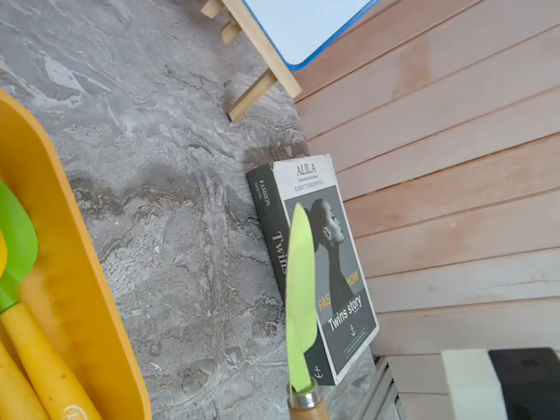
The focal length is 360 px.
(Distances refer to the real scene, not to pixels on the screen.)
distance between the spot at pixel [355, 81] and the spot at pixel [92, 1]: 16.6 in
which nearer the spot at pixel [251, 131] or the spot at pixel [335, 56]: the spot at pixel [251, 131]
estimated 3D distance, the spot at pixel [127, 326] to the spot at pixel [335, 56]: 20.6 in
viewer distance to the spot at pixel [148, 20]: 15.0 in
direct distance the spot at pixel [251, 131]–the spot at pixel [74, 238]: 13.1 in
the spot at pixel [74, 238]-the spot at pixel [355, 81] closer to camera: the spot at pixel [74, 238]
the spot at pixel [92, 1] observed depth: 12.8 in
